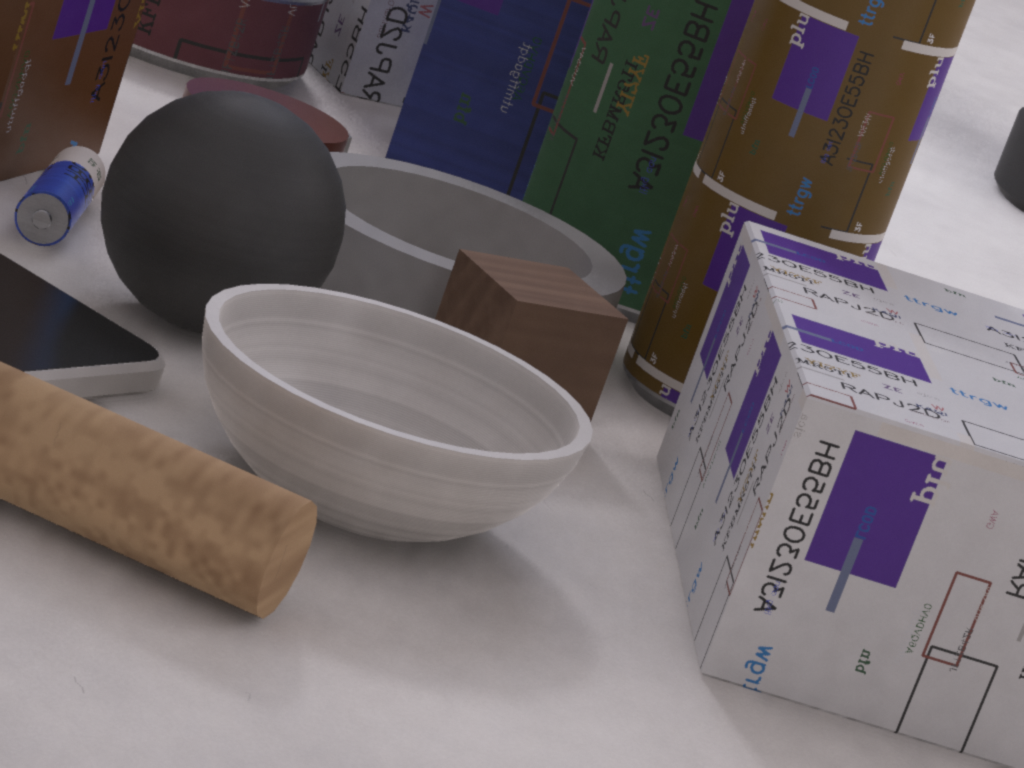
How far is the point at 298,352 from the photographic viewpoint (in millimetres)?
720

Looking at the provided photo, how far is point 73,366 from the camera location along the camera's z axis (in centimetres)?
69.4

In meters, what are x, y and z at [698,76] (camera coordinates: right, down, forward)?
(0.052, -0.085, 0.880)

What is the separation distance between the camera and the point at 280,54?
100.9 centimetres

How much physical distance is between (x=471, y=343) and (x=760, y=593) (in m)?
0.102

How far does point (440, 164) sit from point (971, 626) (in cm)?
35.5

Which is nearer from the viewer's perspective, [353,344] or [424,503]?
[424,503]

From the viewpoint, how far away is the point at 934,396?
0.682 metres

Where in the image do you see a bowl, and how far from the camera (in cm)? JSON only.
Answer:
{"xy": [394, 392], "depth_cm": 72.7}

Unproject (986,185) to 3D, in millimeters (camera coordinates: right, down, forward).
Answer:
(188, -79, 1261)

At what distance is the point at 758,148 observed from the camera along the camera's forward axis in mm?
809

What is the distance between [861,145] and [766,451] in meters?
0.155

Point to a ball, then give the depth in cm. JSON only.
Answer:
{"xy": [220, 203], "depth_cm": 73.6}

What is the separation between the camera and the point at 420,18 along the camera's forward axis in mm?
1044

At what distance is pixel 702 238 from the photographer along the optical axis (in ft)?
2.694

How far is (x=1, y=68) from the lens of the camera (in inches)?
31.78

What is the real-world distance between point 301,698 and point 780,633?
12.1 centimetres

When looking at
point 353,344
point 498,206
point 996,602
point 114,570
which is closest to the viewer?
point 114,570

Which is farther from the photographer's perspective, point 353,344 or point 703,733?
point 353,344
